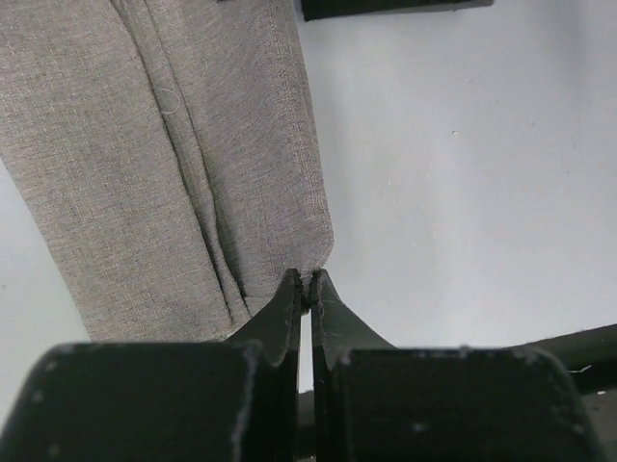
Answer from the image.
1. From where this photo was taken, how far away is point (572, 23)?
7.8 inches
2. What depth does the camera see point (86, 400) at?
1.2 inches
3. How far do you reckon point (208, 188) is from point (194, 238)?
1.1 inches
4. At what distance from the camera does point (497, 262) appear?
8.5 inches
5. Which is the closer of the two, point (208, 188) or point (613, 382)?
point (208, 188)
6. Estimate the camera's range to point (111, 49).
7.0 inches
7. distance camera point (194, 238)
7.8 inches
